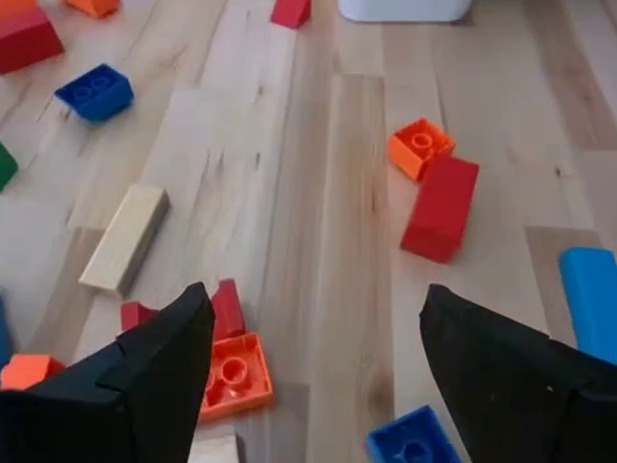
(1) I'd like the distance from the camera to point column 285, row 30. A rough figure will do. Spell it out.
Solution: forty centimetres
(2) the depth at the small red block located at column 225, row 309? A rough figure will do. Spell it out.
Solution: twenty-one centimetres
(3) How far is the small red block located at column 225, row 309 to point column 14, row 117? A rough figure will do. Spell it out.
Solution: twenty-six centimetres
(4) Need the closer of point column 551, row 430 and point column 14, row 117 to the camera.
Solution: point column 551, row 430
